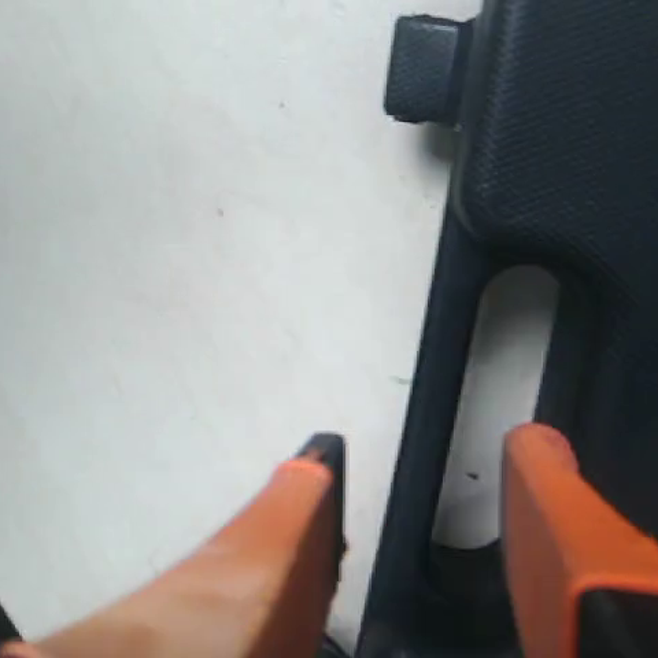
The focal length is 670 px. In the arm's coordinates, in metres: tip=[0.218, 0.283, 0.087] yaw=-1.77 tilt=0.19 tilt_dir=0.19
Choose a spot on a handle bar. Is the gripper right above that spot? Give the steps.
Handle bar: pixel (428, 357)
Spot straight below the gripper: (438, 397)
Error right in the image ≈ -0.003 m
Error up in the image ≈ 0.011 m
Image right, in the arm's axes = (cos(yaw), sin(yaw)) = (cos(-1.77), sin(-1.77)) = (-0.198, -0.980)
Image up, in the arm's axes = (-sin(yaw), cos(yaw)) = (0.980, -0.198)
Move = error right * image right + error up * image up = -0.003 * (-0.198, -0.980) + 0.011 * (0.980, -0.198) = (0.011, 0.001) m
New position = tip + move = (0.218, 0.283) + (0.011, 0.001) = (0.229, 0.284) m
Distance to move = sqrt(0.011^2 + 0.001^2) = 0.011 m
Lined up (within 0.02 m)? 0.011 < 0.02, so yes
